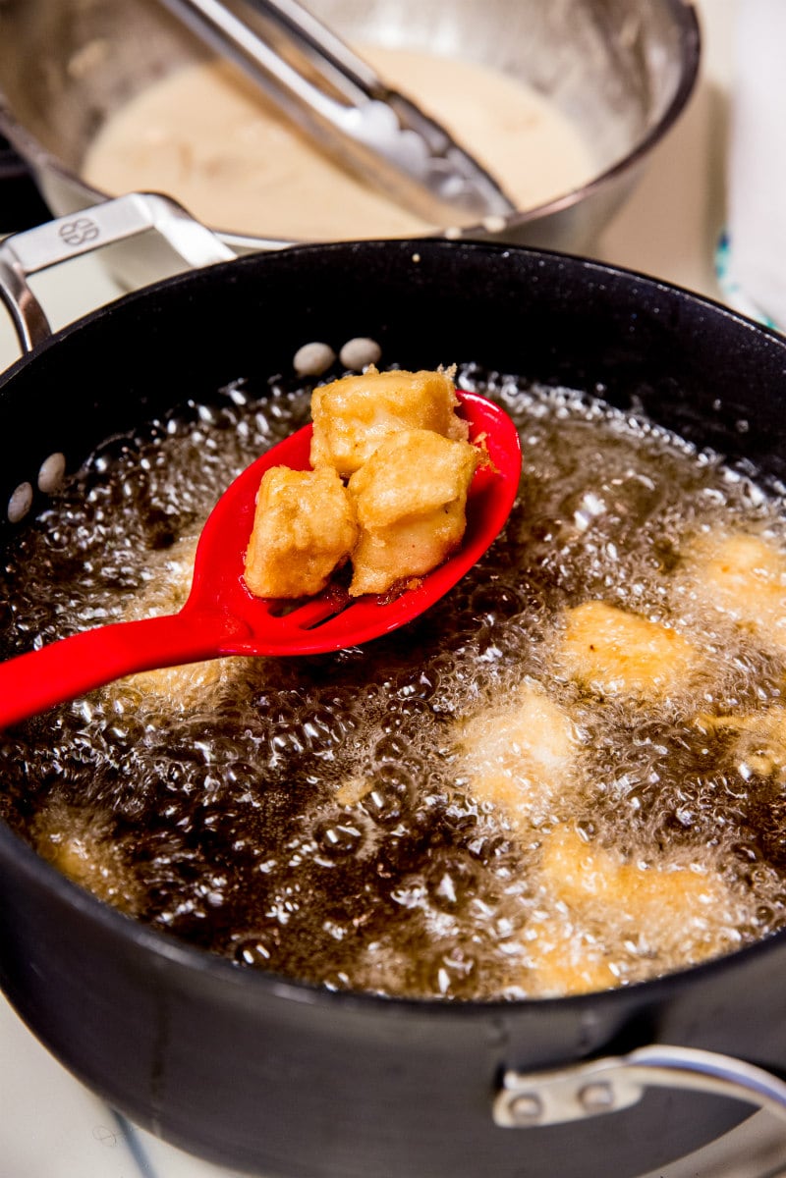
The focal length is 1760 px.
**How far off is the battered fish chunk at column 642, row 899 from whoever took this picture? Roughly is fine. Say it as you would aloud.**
Nineteen inches.

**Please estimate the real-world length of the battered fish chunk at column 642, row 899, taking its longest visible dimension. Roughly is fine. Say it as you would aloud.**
Two inches.

